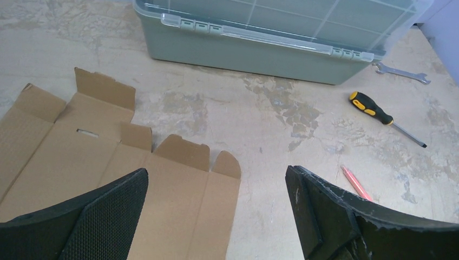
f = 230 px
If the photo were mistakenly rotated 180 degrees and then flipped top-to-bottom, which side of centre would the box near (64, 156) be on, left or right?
Right
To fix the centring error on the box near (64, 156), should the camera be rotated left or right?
Left
